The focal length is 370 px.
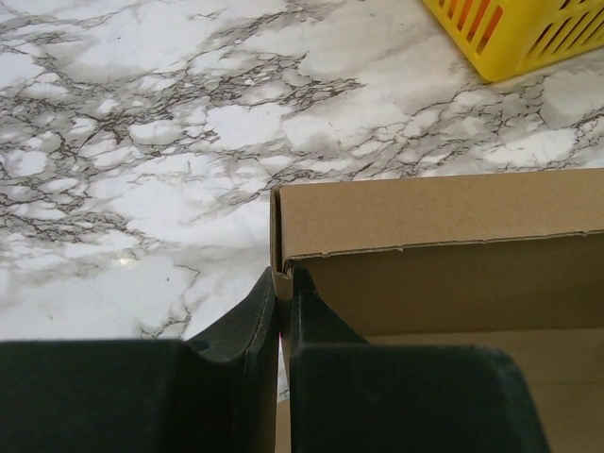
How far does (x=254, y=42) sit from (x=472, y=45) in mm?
175

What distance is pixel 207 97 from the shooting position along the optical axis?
28.9 cm

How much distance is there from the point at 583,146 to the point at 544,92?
0.055 meters

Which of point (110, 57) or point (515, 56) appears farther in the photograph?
point (110, 57)

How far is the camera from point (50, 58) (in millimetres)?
306

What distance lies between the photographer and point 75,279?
23.4 cm

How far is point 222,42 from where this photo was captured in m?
0.312

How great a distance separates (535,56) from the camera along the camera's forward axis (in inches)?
10.49

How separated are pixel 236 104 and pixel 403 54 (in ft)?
0.478

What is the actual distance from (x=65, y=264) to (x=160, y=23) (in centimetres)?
22.3

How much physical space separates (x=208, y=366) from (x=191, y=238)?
0.213 meters

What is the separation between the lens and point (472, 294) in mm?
162

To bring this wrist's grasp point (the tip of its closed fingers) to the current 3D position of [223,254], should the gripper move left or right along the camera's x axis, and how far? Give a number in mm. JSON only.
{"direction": "left", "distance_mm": 46}

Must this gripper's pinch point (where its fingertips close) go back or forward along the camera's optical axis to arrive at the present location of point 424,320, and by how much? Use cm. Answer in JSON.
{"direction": "forward", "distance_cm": 3.4}

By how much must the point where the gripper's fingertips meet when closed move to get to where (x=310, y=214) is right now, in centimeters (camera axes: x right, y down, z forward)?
(0.8, -2.3, -4.2)

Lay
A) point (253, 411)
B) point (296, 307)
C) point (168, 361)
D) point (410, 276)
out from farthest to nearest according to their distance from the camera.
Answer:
point (410, 276) > point (296, 307) > point (253, 411) > point (168, 361)

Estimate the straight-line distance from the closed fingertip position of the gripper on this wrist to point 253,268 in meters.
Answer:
0.092

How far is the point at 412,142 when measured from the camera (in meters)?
0.273

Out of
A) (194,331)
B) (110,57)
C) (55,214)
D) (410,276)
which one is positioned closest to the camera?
(410,276)

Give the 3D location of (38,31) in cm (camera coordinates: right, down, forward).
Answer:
(-23.1, -17.3, 31.7)

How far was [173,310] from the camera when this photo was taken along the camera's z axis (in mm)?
226

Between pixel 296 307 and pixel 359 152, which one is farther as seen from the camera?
pixel 359 152

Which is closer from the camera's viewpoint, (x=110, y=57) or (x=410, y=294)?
(x=410, y=294)

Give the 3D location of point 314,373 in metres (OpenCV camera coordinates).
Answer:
(0.001, 0.012, 0.032)

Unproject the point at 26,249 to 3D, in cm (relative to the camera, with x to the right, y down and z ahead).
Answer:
(-18.3, 1.2, 24.1)

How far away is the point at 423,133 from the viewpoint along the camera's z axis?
10.90 inches

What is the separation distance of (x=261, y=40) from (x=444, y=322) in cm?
26.7
